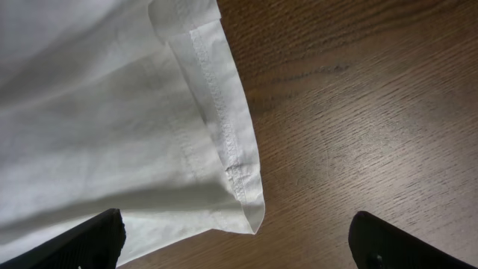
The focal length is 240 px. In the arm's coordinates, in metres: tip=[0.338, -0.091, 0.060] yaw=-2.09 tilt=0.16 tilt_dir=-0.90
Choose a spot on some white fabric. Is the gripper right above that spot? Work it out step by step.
White fabric: at (127, 131)
Spot straight below the gripper: (230, 156)
Error right in the picture ≈ -0.065 m
Error up in the picture ≈ 0.018 m
Picture right, in the arm's axes = (cos(yaw), sin(yaw)) = (cos(-2.09), sin(-2.09)) = (-0.496, -0.868)
Picture up, in the arm's axes = (-sin(yaw), cos(yaw)) = (0.868, -0.496)
Move = error right * picture right + error up * picture up = -0.065 * (-0.496, -0.868) + 0.018 * (0.868, -0.496) = (0.048, 0.047) m
Goal = tip + move = (0.338, -0.091) + (0.048, 0.047) = (0.386, -0.044) m
Length of the move = sqrt(0.048^2 + 0.047^2) = 0.067 m
Lined up (within 0.02 m)? 0.067 >= 0.02, so no
